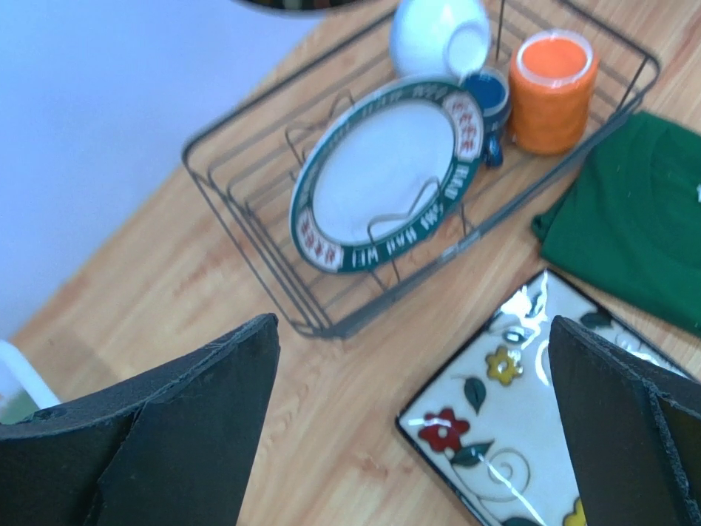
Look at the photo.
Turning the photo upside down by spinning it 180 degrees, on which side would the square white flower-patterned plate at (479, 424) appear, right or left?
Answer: Left.
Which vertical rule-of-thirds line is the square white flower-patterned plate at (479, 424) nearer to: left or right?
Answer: Right.
